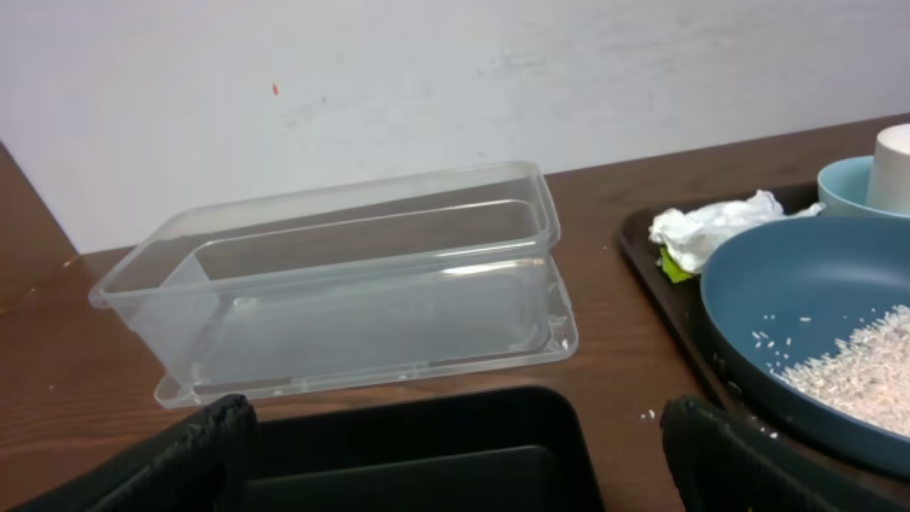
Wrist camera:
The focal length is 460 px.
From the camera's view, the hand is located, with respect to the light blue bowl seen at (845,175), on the left.
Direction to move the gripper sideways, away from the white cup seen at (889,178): left.
